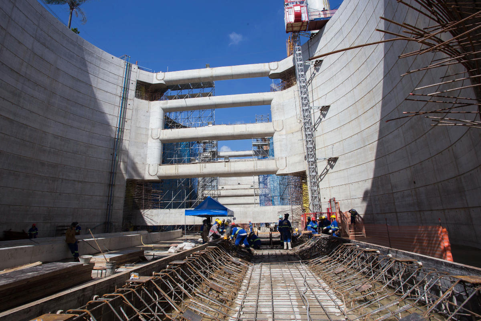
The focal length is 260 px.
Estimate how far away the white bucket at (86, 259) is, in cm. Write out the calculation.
Edge pixels: (78, 258), (91, 258)
Actual size: about 34.7 cm
Size in pixels = 91 - 78 = 13 px
Distance from the camera = focal length * actual size / size in pixels = 260 * 34.7 / 13 = 694.0 cm
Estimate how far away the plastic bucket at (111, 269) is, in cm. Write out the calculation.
Edge pixels: (110, 261), (110, 275)
Actual size: about 32.6 cm
Size in pixels = 275 - 261 = 14 px
Distance from the camera = focal length * actual size / size in pixels = 260 * 32.6 / 14 = 605.4 cm
